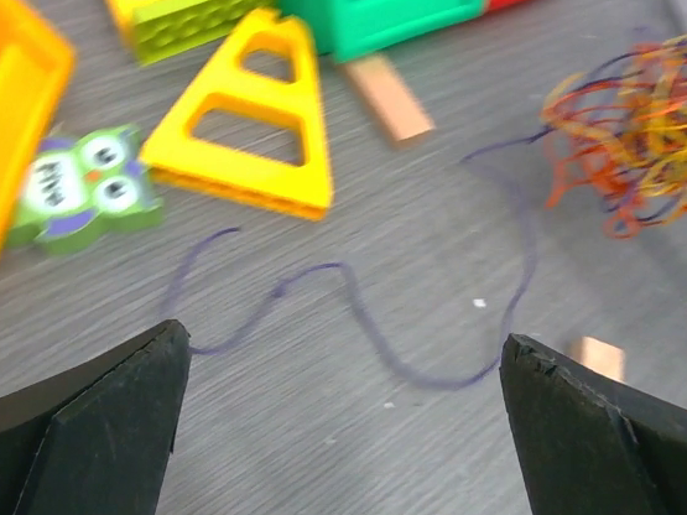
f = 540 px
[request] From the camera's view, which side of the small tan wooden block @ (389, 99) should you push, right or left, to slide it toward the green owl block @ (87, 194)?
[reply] right
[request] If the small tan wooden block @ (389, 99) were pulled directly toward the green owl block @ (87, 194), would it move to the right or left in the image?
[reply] left
